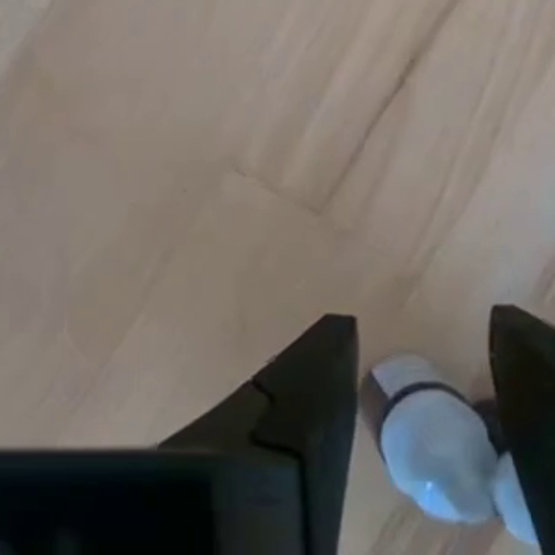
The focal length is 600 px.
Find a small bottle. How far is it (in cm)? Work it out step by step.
Position in the image: (428, 426)
Edge pixels: (386, 460), (482, 421)
Size in the image = √((482 − 386)² + (460 − 421)²) = 104 px
Physical size ≈ 1.9 cm
Distance from the camera = focal length × physical size / size in the image = 600 × 1.9 / 104 = 11.0 cm
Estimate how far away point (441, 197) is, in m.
0.130
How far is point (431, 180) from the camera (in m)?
0.130
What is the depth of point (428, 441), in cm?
10.9
